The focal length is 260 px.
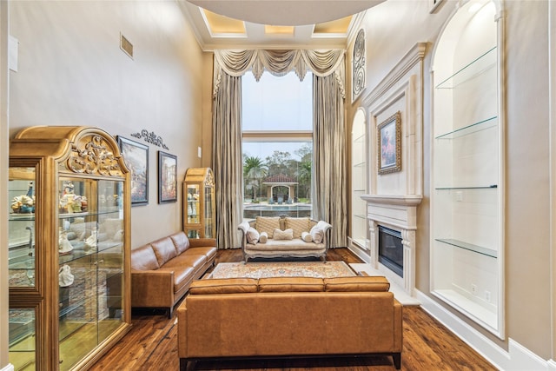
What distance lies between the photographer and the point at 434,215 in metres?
2.94

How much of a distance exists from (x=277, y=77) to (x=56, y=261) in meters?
6.18

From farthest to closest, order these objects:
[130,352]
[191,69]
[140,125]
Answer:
[191,69], [140,125], [130,352]

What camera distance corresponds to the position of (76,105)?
2.48 meters

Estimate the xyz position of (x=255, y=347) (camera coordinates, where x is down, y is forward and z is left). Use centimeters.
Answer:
(125, 200, 17)

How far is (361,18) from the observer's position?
5.29 meters

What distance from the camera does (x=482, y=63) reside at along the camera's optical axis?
100 inches

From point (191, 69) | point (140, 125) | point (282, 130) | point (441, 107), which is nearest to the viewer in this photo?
point (441, 107)

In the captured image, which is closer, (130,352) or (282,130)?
(130,352)

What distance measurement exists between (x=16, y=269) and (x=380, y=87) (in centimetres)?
476

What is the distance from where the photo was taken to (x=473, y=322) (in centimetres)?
234

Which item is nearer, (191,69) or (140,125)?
(140,125)

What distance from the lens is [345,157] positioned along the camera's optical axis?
6.40 meters

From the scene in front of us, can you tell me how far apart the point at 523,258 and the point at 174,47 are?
560 centimetres

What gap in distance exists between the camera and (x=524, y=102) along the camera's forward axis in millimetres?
1878

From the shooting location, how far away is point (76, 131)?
6.45 ft

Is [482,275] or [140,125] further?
[140,125]

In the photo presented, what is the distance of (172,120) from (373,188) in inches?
152

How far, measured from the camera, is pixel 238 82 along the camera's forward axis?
6465mm

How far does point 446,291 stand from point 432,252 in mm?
430

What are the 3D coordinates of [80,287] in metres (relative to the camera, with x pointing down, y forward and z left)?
(0.86, 2.20, 1.67)

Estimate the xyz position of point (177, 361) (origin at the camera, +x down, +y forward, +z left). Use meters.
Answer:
(1.50, 2.22, 0.86)

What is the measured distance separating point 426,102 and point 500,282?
6.54 feet
